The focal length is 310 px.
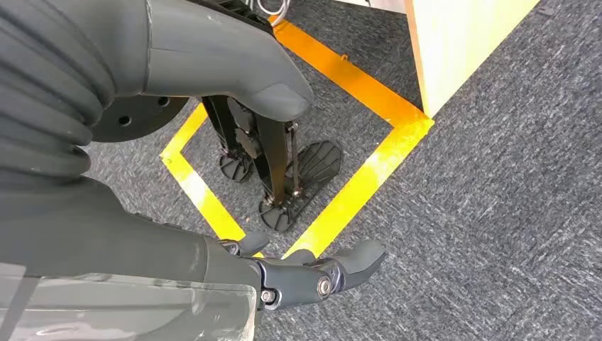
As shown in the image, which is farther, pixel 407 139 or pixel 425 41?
pixel 407 139

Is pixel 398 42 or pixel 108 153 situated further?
pixel 108 153

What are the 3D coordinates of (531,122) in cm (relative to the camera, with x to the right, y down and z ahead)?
(51.4, -11.6, 67.1)

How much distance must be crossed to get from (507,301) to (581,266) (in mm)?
148

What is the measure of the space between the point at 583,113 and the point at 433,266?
0.450 m

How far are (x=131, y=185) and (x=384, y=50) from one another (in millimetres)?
1069

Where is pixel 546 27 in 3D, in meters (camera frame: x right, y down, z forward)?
(0.568, -0.339, 0.696)

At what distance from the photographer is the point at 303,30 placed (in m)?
1.012

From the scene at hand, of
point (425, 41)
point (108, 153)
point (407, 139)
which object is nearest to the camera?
point (425, 41)

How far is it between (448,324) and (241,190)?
0.666m

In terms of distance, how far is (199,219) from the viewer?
3.390 feet

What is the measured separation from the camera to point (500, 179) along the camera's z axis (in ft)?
2.212

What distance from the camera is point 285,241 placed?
0.873m

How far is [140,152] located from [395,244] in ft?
3.477

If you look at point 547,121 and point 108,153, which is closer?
point 547,121

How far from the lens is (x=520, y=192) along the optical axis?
653mm

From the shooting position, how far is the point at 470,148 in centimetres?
71.4

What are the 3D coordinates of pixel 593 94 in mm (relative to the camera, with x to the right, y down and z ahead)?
(615, -169, 636)

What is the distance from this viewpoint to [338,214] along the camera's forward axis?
0.820 metres

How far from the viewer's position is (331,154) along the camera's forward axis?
859 mm

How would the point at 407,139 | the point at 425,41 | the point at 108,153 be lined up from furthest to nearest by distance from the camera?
the point at 108,153
the point at 407,139
the point at 425,41

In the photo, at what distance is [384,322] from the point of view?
0.709 m

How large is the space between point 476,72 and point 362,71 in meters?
0.293
